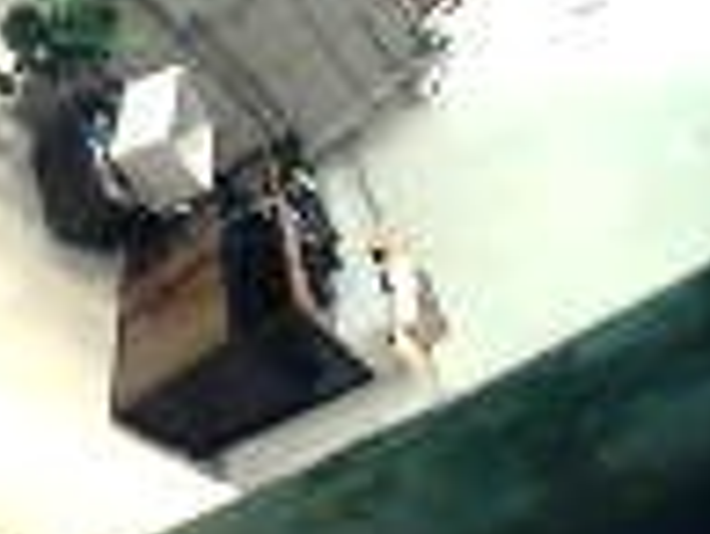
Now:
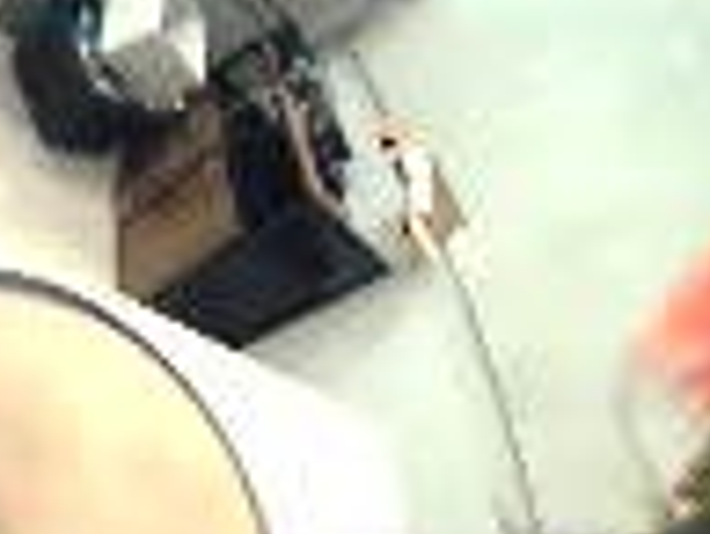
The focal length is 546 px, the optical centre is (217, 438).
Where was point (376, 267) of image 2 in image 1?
[363, 374]
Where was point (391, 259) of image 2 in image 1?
[378, 367]
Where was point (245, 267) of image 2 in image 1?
[236, 370]
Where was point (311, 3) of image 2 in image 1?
[314, 115]
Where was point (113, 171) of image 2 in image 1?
[118, 270]
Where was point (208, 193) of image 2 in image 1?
[204, 298]
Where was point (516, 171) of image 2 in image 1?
[499, 285]
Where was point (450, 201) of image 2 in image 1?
[436, 312]
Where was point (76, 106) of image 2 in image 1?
[85, 205]
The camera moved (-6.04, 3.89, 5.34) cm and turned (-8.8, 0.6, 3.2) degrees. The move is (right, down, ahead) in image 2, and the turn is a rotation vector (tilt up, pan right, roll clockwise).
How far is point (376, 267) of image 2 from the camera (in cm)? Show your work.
Same point in image 1: (363, 374)
Lens distortion: too large to triangulate
Depth ~ 149.1 cm
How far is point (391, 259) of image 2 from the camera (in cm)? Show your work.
Same point in image 1: (378, 367)
Lens distortion: too large to triangulate
Depth ~ 145.3 cm
